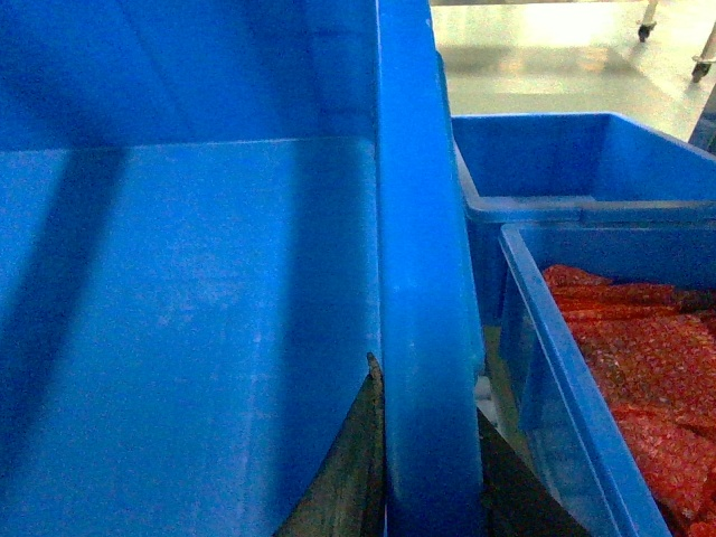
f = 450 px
**Tell which is farther away: point <377, 423> or point <258, 336>.**
point <258, 336>

**What is the distance between the camera and point <312, 27> (centimetres)? Leave out the unit.**
23.4

**Distance from point <258, 336> to point <182, 99> (centimetres)? Leave out the unit.**
16.2

**Report the depth value at point <182, 99>. I need it in centimetres. Leave out the unit.**
28.5

**I need to know which is nearer the camera, point <258, 213> or point <540, 348>.**
point <258, 213>

**From this vantage point, how far off is point <208, 276> (centimetres)? Leave out the unit.**
26.9

**Point <377, 423> and point <208, 276>: distance (centimetres)? Leave out the unit.**
21.6

